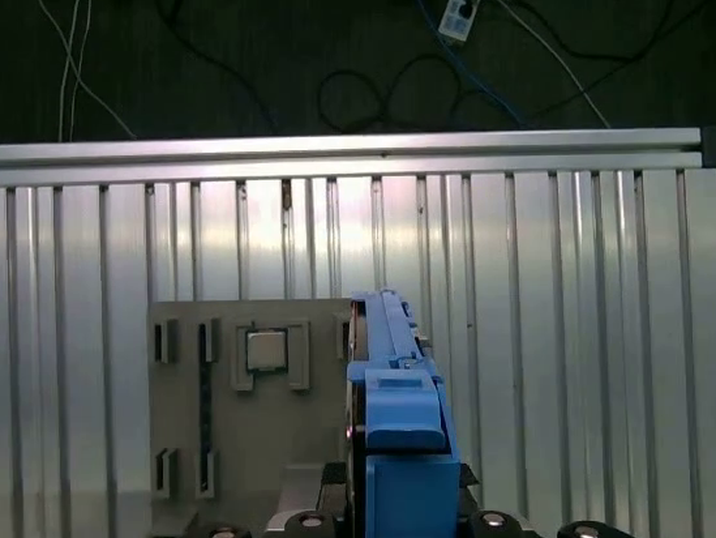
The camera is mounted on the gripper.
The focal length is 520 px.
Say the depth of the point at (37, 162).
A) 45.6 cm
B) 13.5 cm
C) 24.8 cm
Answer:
A
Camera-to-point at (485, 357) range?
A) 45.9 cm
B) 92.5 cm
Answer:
A
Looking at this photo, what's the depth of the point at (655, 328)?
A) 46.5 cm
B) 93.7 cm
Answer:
A
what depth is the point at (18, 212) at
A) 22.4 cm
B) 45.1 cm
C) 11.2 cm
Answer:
B
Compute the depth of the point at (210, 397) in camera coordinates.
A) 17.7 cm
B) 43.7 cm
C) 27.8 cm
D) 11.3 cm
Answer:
B
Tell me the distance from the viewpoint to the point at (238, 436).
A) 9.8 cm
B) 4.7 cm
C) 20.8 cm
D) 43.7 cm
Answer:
D
